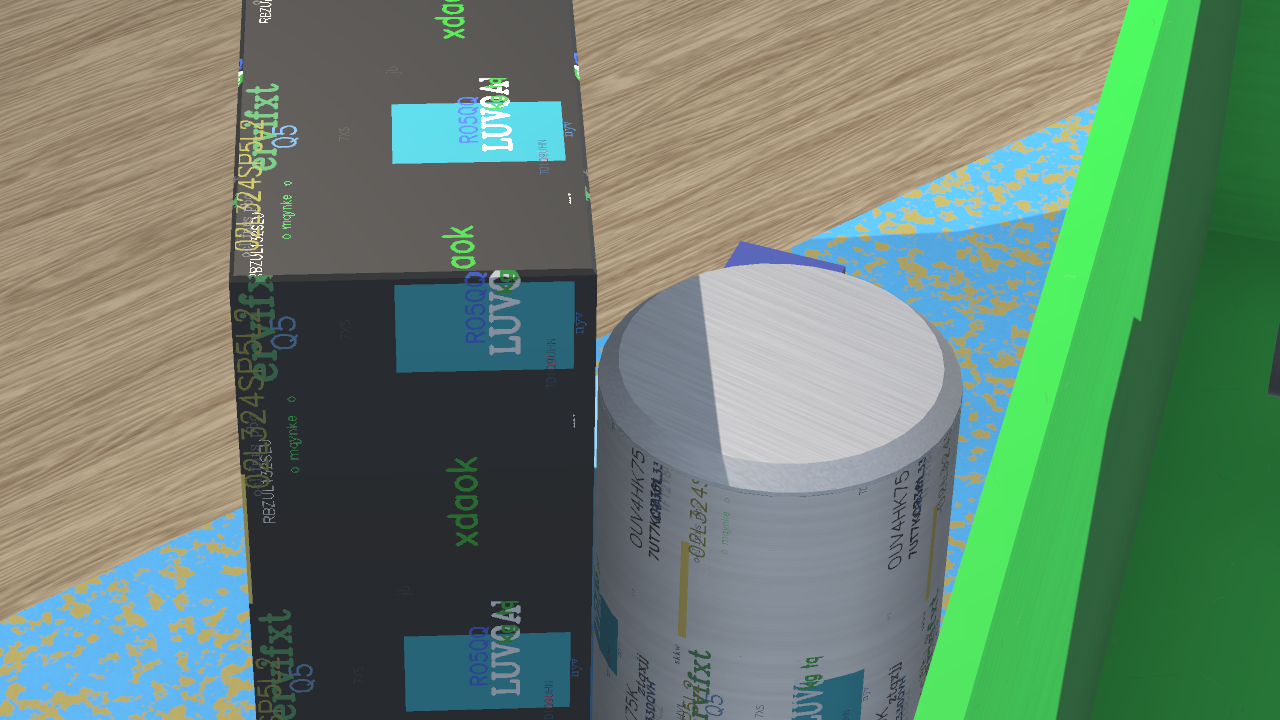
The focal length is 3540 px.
[request] How distant is the spot at pixel (135, 636) from the spot at pixel (386, 534)? (in cm) Use a full sentence.
[reply] A string stretched from the spot at pixel (386, 534) to the spot at pixel (135, 636) would measure 21.8 centimetres.
[request] Give me the range from the camera to the can at (771, 500). (in cm) Use a full sentence.
[reply] The range from the camera to the can at (771, 500) is 69.0 centimetres.
[request] Which one is deeper in the image, the spot at pixel (520, 442) or the spot at pixel (220, 316)? Use a full sentence.
[reply] Of the spot at pixel (220, 316) and the spot at pixel (520, 442), the one with the larger depth is the spot at pixel (220, 316).
[request] Find the depth of the spot at pixel (386, 534). (in cm) Use a full sentence.
[reply] From where the picture was taken, the spot at pixel (386, 534) is about 60.5 centimetres away.
[request] The spot at pixel (799, 555) is how far from the camera? (in cm) Use a full sentence.
[reply] The distance from the camera to the spot at pixel (799, 555) is 69.9 centimetres.
[request] Along the viewing direction, how far away is the spot at pixel (135, 636)? (in cm) Use a full sentence.
[reply] The image puts the spot at pixel (135, 636) at a depth of 80.8 centimetres.
[request] Find the depth of the spot at pixel (749, 296). (in cm) Use a full sentence.
[reply] The distance from the camera to the spot at pixel (749, 296) comes out to 73.2 centimetres.
[request] How far from the can at (771, 500) is the spot at pixel (799, 555)? (in cm) Use a full sentence.
[reply] The can at (771, 500) lies at a distance from the spot at pixel (799, 555) of about 1.5 centimetres.
